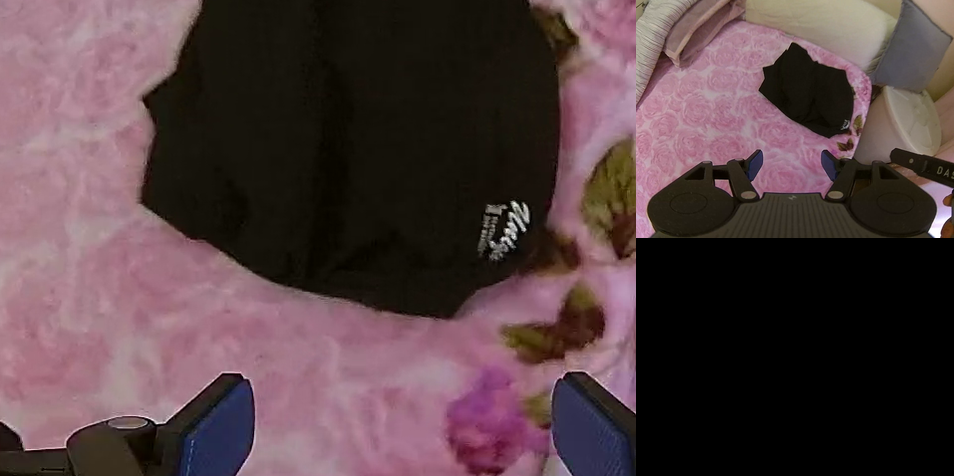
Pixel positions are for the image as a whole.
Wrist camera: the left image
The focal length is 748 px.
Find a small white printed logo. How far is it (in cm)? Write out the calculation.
Position in the image: (506, 231)
Opposite edges: (497, 261), (511, 201)
Size in the image = √((511 − 497)² + (261 − 201)²) = 62 px
Physical size ≈ 3.9 cm
Distance from the camera = focal length × physical size / size in the image = 748 × 3.9 / 62 = 47.1 cm
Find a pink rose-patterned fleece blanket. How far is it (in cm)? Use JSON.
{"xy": [50, 317], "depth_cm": 56.4}
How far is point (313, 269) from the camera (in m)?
0.493
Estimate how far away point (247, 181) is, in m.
0.527
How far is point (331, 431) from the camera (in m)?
0.445
